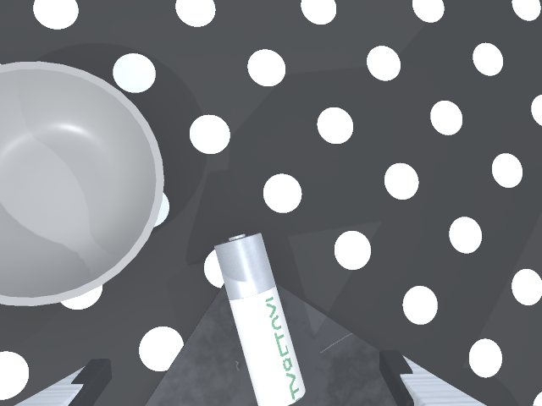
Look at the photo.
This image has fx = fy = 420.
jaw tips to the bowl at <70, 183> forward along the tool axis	5 centimetres
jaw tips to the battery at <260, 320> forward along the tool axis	3 centimetres
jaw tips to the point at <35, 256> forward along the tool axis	4 centimetres
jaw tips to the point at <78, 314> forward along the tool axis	4 centimetres
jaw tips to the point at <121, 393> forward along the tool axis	4 centimetres
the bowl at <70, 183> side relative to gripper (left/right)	left
